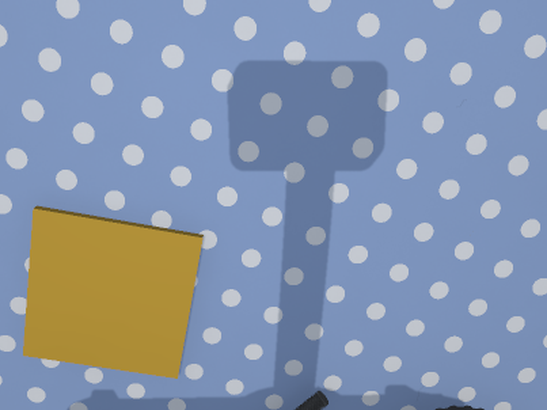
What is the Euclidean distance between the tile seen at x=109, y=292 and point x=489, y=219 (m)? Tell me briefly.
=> About 0.129 m, straight-line.
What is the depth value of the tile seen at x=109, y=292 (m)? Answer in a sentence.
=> It's about 0.158 m away.
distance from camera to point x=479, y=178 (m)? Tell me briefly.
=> Around 0.161 m.
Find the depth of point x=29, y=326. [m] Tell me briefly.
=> Estimated at 0.159 m.
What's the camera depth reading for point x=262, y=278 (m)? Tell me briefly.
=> 0.164 m.
